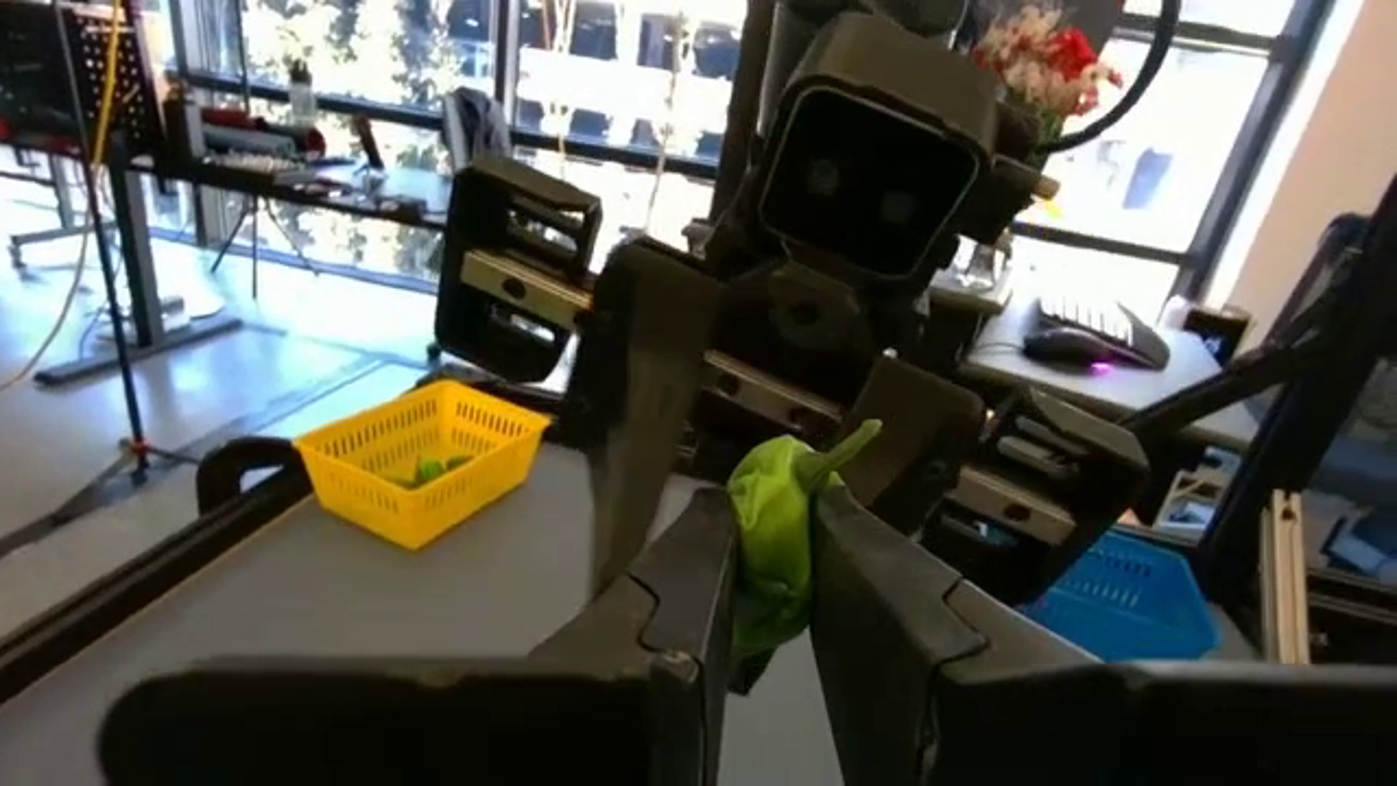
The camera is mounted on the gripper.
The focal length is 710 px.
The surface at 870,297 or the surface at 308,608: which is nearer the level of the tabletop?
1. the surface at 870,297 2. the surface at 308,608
2. the surface at 308,608

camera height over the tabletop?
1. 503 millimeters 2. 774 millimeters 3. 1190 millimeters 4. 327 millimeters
4. 327 millimeters

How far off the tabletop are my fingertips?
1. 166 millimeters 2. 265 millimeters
2. 265 millimeters

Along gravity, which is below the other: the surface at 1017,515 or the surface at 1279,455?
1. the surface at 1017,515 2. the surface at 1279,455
2. the surface at 1279,455

